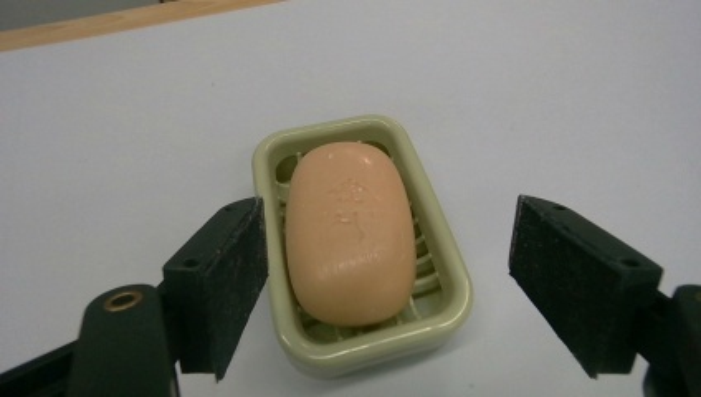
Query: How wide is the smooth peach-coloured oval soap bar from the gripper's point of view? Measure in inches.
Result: Maybe 2 inches.
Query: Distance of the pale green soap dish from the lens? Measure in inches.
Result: Roughly 5 inches.
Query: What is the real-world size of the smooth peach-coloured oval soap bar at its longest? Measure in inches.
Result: Looks like 3 inches.
